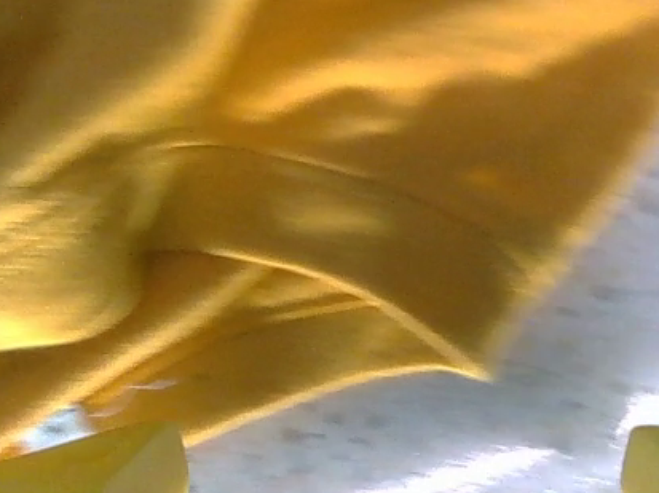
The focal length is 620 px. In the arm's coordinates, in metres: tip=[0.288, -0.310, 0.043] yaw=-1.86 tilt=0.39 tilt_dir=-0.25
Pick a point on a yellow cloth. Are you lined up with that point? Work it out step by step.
Yellow cloth: pixel (254, 125)
Going straight down, the gripper lands at: (406, 389)
Offset right in the image ≈ -0.028 m
Offset up in the image ≈ 0.052 m
Image right, in the arm's axes = (cos(yaw), sin(yaw)) = (cos(-1.86), sin(-1.86)) = (-0.285, -0.958)
Image up, in the arm's axes = (-sin(yaw), cos(yaw)) = (0.958, -0.285)
Move = offset right × image right + offset up × image up = -0.028 × (-0.285, -0.958) + 0.052 × (0.958, -0.285) = (0.058, 0.012) m
Target = tip + move = (0.288, -0.310) + (0.058, 0.012) = (0.346, -0.298) m
Distance to move = √(0.058² + 0.012²) = 0.059 m
Lined up (within 0.02 m)? 0.059 ≥ 0.02, so no
